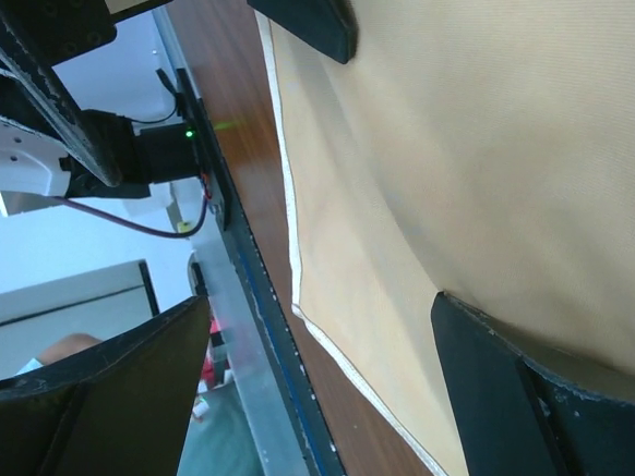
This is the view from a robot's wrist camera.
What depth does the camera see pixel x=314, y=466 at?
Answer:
39 centimetres
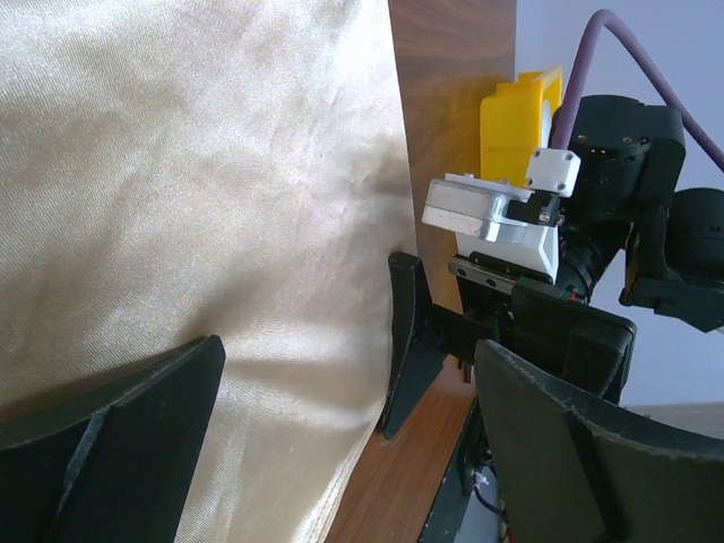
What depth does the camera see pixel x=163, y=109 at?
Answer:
13 centimetres
